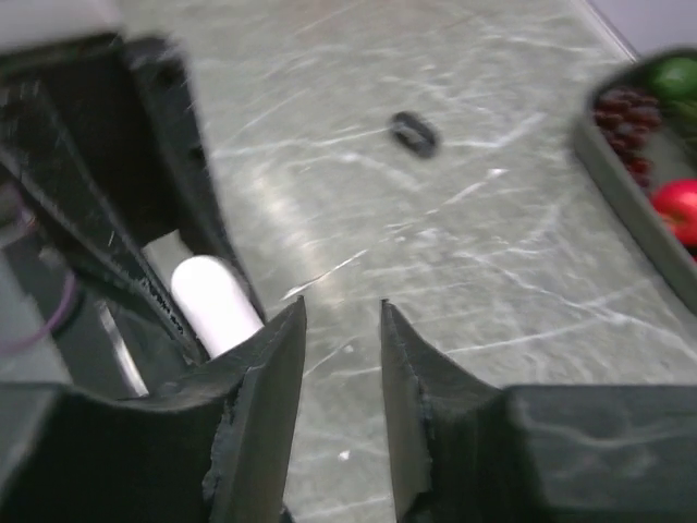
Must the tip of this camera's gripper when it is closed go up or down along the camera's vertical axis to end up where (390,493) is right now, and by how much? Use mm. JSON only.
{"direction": "down", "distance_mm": 25}

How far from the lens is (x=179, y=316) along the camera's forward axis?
0.177 m

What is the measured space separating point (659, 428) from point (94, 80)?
0.192 m

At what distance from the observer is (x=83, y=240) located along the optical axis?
16.1 cm

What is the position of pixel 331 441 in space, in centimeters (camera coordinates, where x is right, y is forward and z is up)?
(-2.5, 43.7, -18.7)

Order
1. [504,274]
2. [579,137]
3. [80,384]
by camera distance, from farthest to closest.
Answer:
1. [579,137]
2. [504,274]
3. [80,384]

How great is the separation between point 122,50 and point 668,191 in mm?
583

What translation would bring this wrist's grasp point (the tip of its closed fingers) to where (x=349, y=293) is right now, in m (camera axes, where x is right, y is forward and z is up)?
(-0.003, 0.335, -0.020)

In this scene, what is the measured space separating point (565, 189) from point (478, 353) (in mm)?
252

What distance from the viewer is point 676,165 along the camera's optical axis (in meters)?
0.579

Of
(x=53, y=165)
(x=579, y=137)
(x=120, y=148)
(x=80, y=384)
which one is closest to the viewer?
(x=53, y=165)

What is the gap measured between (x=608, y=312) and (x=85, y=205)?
546mm

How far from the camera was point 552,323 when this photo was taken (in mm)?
502

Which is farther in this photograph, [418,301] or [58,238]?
[418,301]

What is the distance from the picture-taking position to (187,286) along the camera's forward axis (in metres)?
0.174

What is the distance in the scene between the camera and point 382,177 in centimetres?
53.1

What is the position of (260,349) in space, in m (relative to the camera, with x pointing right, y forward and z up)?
(-0.022, 0.100, -0.021)

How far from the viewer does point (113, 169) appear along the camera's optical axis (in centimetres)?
18.5

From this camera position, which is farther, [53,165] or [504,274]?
[504,274]

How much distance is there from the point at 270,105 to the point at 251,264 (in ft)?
0.692

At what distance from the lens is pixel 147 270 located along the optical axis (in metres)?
0.171

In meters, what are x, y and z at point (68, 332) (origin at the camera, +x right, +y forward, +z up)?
(-0.295, 0.434, -0.075)

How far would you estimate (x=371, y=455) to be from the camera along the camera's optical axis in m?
0.437

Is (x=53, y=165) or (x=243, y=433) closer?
(x=243, y=433)

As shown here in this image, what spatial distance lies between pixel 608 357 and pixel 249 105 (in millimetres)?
531

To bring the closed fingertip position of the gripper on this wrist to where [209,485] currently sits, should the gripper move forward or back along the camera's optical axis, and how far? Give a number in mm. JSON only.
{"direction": "back", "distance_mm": 89}

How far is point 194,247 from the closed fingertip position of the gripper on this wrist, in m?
0.103
